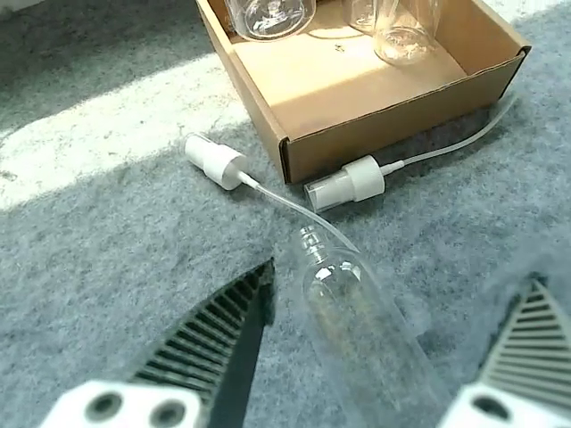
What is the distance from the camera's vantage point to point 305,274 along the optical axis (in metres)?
0.218

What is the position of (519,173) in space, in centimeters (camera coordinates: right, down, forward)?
(13.6, -2.3, 23.5)

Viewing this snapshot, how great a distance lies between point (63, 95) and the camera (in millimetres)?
299

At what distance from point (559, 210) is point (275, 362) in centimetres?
17.4

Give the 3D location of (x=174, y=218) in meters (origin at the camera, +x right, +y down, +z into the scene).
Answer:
(-0.067, 0.003, 0.241)

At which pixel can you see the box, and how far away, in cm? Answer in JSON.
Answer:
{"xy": [374, 135], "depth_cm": 23.2}

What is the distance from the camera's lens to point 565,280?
20.4 centimetres

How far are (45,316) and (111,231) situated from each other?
0.057m

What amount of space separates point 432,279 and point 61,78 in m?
0.300

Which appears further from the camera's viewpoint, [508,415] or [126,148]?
[126,148]

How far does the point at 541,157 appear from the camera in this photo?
239 millimetres

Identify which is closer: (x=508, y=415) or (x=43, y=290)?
(x=508, y=415)

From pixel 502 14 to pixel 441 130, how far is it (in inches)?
4.85

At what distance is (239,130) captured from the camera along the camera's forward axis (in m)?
0.269

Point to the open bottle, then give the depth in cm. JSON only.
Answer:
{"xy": [357, 312], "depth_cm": 20.6}

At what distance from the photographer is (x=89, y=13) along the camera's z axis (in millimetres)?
343

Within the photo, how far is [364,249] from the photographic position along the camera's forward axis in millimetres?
222

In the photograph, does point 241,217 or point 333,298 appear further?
point 241,217

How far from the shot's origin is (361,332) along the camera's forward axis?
0.201 metres
